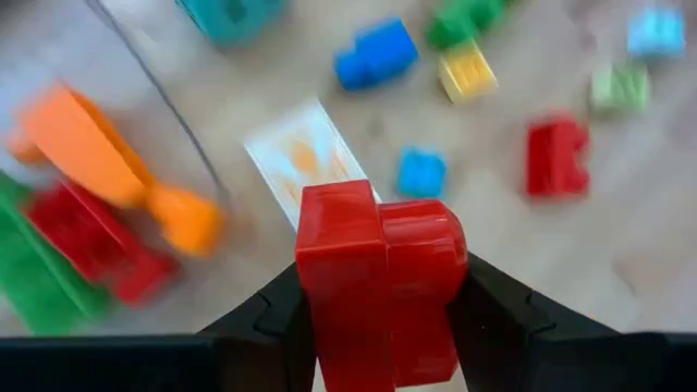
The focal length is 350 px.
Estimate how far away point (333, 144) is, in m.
0.264
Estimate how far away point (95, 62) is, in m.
0.279
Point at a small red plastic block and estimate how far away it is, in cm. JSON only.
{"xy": [558, 137], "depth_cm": 26.2}
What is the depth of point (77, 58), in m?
0.278
